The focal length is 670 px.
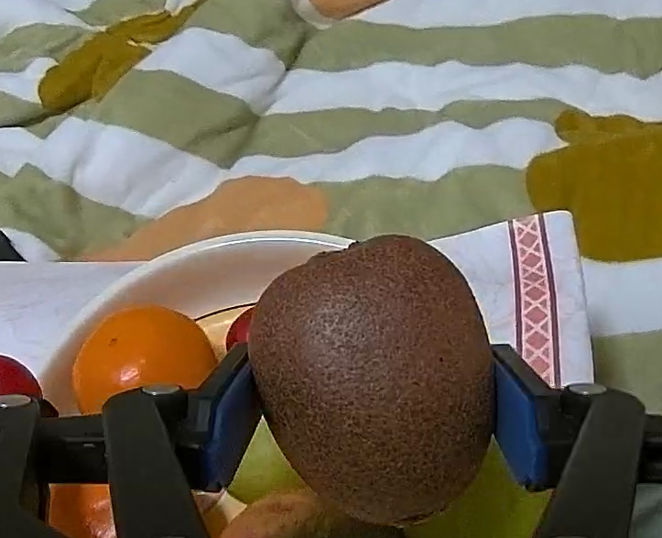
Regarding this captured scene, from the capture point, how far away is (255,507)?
194 millimetres

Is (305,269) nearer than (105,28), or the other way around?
(305,269)

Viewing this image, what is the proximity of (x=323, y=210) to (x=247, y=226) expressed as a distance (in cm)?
5.9

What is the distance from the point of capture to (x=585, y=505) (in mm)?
69

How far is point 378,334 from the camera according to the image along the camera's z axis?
0.122 metres

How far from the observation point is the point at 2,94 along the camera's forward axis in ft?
2.363

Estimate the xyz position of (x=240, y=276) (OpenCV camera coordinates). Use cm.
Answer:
(-3.9, 0.3, 29.4)

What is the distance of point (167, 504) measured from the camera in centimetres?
7.3

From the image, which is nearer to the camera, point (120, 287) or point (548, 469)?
point (548, 469)

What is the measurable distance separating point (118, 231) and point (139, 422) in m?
0.519

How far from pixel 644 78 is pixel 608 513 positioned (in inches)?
24.60

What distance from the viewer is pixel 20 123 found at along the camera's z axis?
0.714 m

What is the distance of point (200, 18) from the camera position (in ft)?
2.229

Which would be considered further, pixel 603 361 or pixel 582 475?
pixel 603 361

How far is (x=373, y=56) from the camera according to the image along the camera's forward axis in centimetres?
69.1

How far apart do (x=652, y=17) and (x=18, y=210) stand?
2.133 ft

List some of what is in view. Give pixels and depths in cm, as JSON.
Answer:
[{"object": "brown kiwi", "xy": [374, 375], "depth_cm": 12.0}, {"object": "fruit bowl", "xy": [140, 288], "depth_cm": 28.6}]

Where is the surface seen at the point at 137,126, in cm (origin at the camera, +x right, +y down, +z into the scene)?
(-17.7, -12.7, 59.9)
